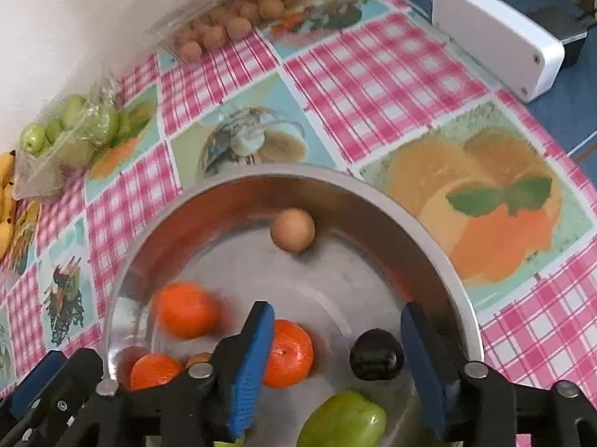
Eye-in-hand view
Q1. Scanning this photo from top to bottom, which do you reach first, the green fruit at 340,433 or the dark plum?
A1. the dark plum

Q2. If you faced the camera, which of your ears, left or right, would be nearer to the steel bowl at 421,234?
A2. left

